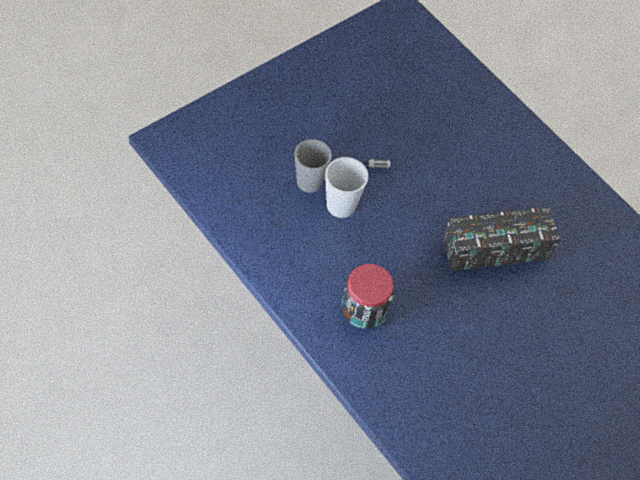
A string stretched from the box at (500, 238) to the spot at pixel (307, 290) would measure 1.2 ft.
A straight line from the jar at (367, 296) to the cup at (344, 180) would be 0.9 ft long.
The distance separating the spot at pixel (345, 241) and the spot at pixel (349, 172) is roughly 0.4 ft.
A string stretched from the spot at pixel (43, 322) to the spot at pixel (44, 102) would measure 2.3 ft.
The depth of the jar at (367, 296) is 6.1 ft.
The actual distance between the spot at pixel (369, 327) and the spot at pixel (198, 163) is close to 1.5 ft.
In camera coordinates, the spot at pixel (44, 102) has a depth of 9.9 ft.
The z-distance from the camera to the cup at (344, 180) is 6.7 ft.
